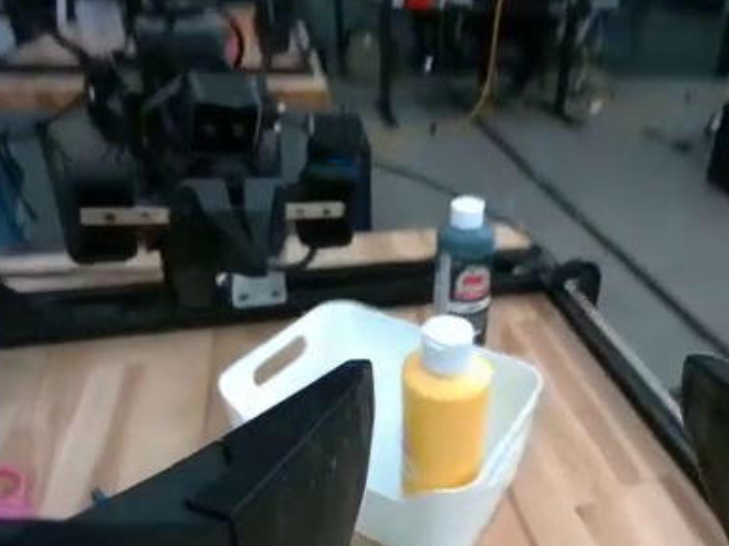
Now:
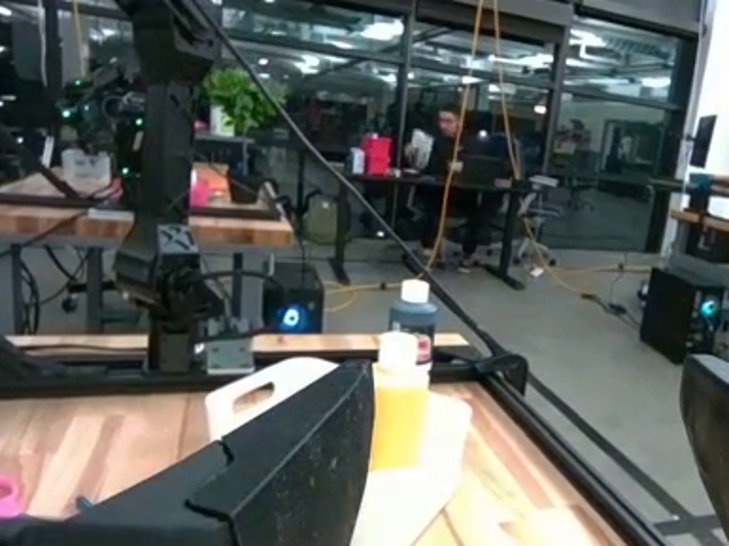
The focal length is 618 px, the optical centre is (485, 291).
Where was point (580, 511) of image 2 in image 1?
[672, 484]
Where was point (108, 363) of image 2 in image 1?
[123, 299]
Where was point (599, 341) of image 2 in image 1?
[663, 183]
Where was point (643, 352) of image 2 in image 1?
[710, 194]
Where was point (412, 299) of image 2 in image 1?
[466, 223]
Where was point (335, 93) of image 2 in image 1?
out of view
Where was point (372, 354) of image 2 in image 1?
[423, 267]
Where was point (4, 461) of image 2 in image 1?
[16, 437]
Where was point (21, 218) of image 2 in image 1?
[39, 93]
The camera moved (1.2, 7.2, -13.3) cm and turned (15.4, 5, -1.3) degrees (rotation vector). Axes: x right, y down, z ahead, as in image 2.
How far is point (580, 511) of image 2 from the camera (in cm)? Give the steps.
In image 1: (672, 484)
Lens distortion: small
Corrected for the turn = (672, 484) rotated by (-15.4, -5, 1.3) degrees = (628, 685)
Shift in y = 685 - 511 = 174 px
Pixels from centre = 685 - 291 = 394 px
Depth = (focal length · move down - pixels from centre · move ahead) / shift = (618 · 7.2 - 394 · (-13.3)) / 174 = (4449.6 - (-5240.2)) / 174 = 9689.8 / 174 = 55.7 cm
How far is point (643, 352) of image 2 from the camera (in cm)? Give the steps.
In image 1: (710, 194)
Lens distortion: small
Corrected for the turn = (710, 194) rotated by (-15.4, -5, 1.3) degrees = (650, 366)
Shift in y = 366 - 352 = 14 px
Pixels from centre = 366 - 291 = 75 px
Depth = (focal length · move down - pixels from centre · move ahead) / shift = (618 · 7.2 - 75 · (-13.3)) / 14 = (4449.6 - (-997.5)) / 14 = 5447.1 / 14 = 389.1 cm
